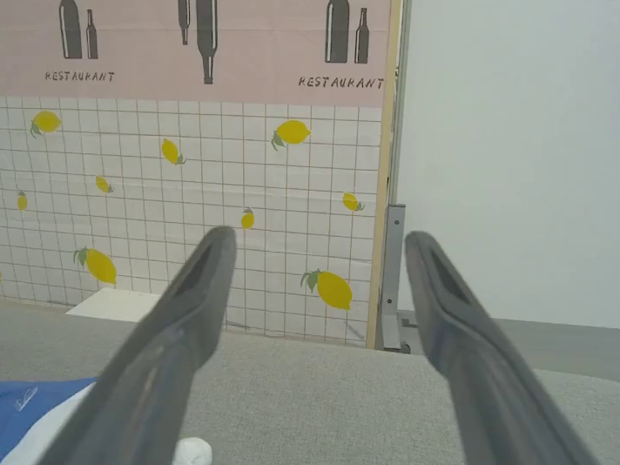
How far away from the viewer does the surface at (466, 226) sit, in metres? Estimated at 1.074 metres.
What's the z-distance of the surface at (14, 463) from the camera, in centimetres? Close to 29.1 centimetres.
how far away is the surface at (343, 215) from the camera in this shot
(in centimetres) Approximately 93.8 centimetres.
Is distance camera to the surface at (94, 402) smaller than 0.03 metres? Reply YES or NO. NO
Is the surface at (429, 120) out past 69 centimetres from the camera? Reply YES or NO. YES
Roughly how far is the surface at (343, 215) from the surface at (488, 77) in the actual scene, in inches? The distance is about 18.1 inches.
